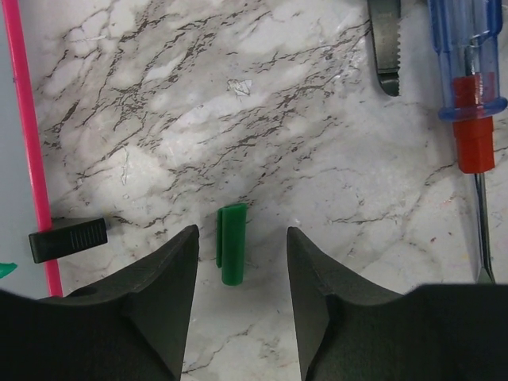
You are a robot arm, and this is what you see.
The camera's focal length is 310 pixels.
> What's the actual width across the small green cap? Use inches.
0.6 inches or so.
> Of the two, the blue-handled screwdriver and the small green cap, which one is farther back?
The small green cap, I'd say.
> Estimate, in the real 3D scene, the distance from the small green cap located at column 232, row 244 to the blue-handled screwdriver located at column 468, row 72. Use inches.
About 4.8 inches.
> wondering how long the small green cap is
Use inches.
Roughly 1.7 inches.
